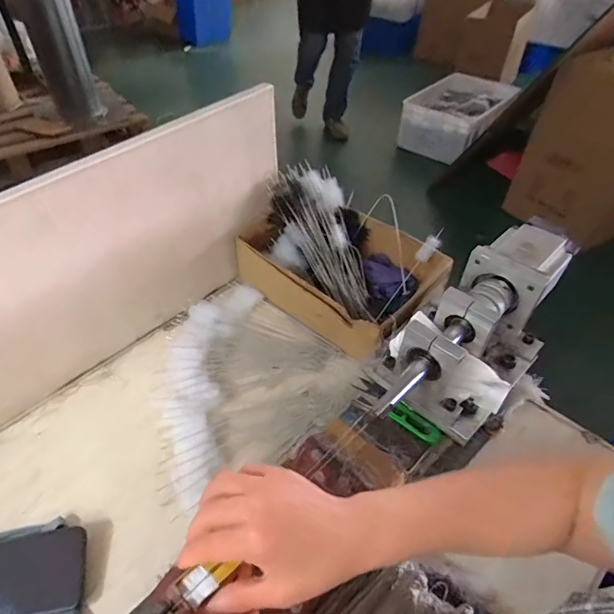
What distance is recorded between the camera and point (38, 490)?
497 mm

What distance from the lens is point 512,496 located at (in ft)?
1.130

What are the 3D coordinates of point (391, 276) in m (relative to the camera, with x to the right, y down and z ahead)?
(0.130, -0.047, 0.700)

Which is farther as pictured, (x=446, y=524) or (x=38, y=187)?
(x=38, y=187)

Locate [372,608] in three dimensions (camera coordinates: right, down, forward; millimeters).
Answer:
(61, 284, 404)

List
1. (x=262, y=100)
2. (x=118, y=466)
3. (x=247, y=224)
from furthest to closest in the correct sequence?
(x=247, y=224) → (x=262, y=100) → (x=118, y=466)

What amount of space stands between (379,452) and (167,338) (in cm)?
33.7

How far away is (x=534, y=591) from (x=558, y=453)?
0.168 m

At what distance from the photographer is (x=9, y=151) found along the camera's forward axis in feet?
7.670

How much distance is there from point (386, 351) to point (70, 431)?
0.420m

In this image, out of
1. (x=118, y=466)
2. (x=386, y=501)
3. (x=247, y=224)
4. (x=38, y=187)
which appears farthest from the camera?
(x=247, y=224)

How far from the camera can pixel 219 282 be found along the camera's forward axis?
718 millimetres

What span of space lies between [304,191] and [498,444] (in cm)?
45.4

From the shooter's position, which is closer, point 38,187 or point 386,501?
point 386,501

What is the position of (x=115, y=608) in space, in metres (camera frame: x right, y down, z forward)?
(-0.193, 0.304, 0.416)

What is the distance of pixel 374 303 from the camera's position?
67.2 cm

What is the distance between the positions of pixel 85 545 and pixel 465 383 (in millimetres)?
456

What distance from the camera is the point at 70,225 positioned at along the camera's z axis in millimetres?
508

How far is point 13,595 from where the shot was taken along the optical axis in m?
0.404

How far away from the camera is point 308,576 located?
0.951 feet

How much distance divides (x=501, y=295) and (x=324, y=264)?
9.94 inches

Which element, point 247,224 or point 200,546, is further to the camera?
point 247,224

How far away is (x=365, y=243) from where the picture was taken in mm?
751
